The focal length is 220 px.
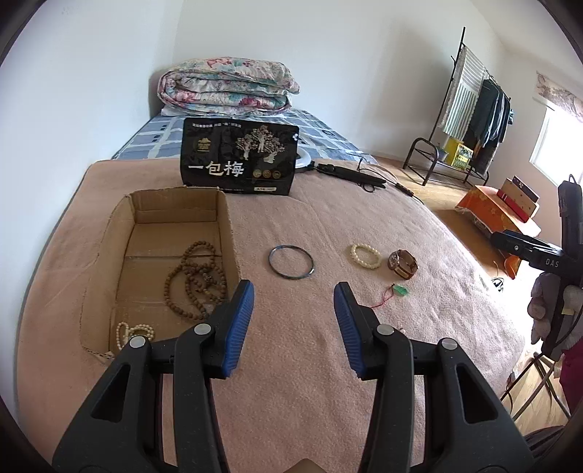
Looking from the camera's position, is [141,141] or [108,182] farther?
[141,141]

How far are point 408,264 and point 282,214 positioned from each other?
0.860 ft

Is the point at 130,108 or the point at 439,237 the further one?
the point at 130,108

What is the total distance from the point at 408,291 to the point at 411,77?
2.16 metres

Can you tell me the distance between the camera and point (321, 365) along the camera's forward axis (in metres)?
0.22

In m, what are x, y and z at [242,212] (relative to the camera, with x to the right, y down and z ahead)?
(-0.093, -0.032, 0.413)

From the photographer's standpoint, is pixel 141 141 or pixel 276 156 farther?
pixel 141 141

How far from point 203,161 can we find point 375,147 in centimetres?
200.8

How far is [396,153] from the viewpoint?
6.919ft

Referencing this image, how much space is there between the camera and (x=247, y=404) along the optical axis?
0.17 meters

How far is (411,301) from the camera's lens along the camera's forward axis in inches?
12.66

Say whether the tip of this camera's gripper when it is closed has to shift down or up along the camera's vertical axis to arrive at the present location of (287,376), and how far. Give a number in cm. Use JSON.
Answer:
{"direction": "down", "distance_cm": 12.6}

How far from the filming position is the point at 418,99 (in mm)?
1707

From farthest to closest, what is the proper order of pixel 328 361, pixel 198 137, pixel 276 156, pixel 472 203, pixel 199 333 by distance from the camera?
1. pixel 472 203
2. pixel 276 156
3. pixel 198 137
4. pixel 328 361
5. pixel 199 333

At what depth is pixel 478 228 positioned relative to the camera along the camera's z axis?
4.500 feet

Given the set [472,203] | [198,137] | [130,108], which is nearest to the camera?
[198,137]

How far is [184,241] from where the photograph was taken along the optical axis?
0.32 m

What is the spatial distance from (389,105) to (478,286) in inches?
75.35

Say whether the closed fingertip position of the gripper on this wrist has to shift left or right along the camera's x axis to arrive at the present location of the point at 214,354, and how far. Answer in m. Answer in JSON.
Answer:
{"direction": "left", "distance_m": 0.027}

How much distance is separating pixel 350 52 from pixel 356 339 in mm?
1951

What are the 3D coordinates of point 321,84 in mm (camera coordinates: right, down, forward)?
(230, -1126, 1473)

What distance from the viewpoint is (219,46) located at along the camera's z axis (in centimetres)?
106.9

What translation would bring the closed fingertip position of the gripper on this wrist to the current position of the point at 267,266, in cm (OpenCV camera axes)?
(-3.6, 1.9, 19.3)

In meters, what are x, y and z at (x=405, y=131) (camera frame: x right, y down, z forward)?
(1.157, -1.009, 1.944)

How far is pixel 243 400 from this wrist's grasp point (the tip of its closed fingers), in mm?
156

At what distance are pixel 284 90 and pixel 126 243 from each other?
1085 millimetres

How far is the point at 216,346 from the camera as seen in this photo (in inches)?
2.81
